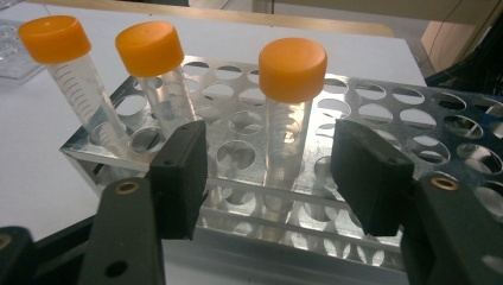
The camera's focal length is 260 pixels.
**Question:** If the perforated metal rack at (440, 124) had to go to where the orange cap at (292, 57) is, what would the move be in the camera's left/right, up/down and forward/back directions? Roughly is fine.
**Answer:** left: 9 cm, up: 1 cm, back: 6 cm

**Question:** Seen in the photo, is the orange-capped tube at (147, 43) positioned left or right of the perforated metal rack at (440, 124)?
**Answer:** left

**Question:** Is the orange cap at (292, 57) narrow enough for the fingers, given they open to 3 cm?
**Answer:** yes

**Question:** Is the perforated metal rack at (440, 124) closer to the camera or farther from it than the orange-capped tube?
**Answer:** farther

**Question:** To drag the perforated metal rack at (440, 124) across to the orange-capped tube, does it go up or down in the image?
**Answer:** up

